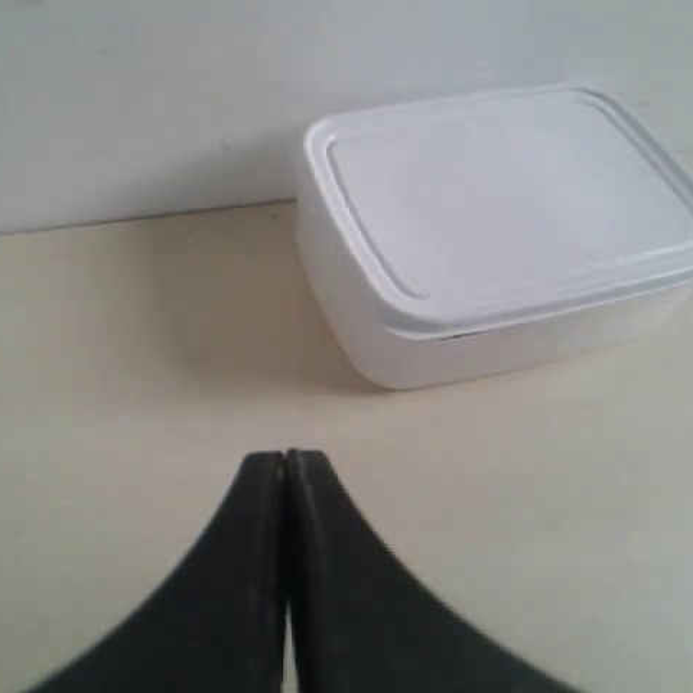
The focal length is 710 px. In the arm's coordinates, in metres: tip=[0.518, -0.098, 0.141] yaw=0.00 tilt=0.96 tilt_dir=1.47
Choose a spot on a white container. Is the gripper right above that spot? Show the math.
White container: at (493, 231)
Going straight down, the gripper lands at: (216, 664)
Error right in the image ≈ 0.110 m
Error up in the image ≈ 0.165 m
Image right, in the arm's axes = (cos(yaw), sin(yaw)) = (cos(0.00), sin(0.00)) = (1.000, 0.000)
Image up, in the arm's axes = (-sin(yaw), cos(yaw)) = (0.000, 1.000)
Move = error right × image right + error up × image up = 0.110 × (1.000, 0.000) + 0.165 × (0.000, 1.000) = (0.110, 0.165) m
New position = tip + move = (0.518, -0.098) + (0.110, 0.165) = (0.628, 0.067) m
Distance to move = √(0.110² + 0.165²) = 0.198 m
Lined up (within 0.02 m)? 0.198 ≥ 0.02, so no
